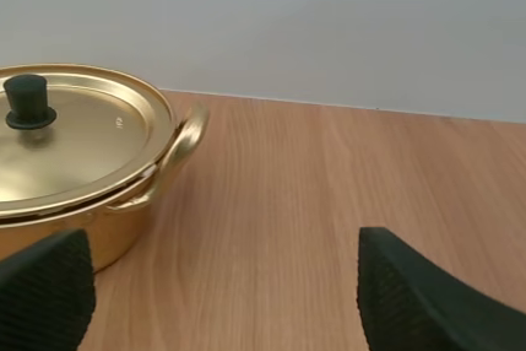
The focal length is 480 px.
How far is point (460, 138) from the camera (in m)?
0.466
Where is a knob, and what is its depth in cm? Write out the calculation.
Location: (31, 111)
Edges: (28, 74), (32, 129)
Size in pixels = sqrt((32 - 28)^2 + (129 - 74)^2) = 55 px
Actual size: about 3.1 cm
Distance = focal length * actual size / size in pixels = 480 * 3.1 / 55 = 27.1 cm
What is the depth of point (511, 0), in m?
0.446
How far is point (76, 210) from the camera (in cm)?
23.1
